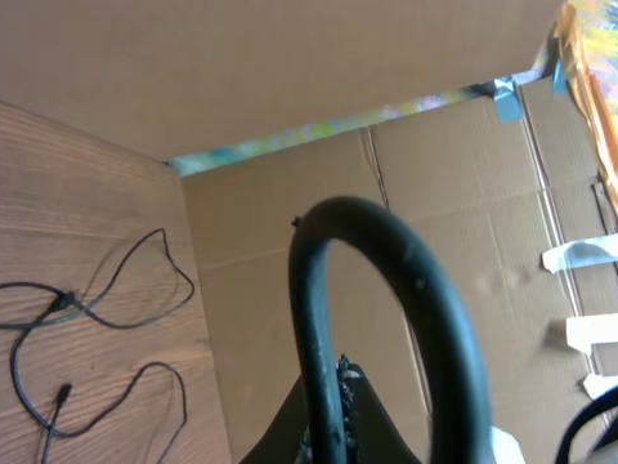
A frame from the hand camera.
real distance the surface at column 48, row 103 to the surface at column 122, row 188: 0.199 m
greater camera distance (the surface at column 479, row 335, the surface at column 48, row 103): The surface at column 479, row 335
the surface at column 152, row 226 distance from lens: 0.824 m
sensor-to-surface at column 348, row 432 distance: 0.067 m
depth of the surface at column 122, row 188: 0.760 m
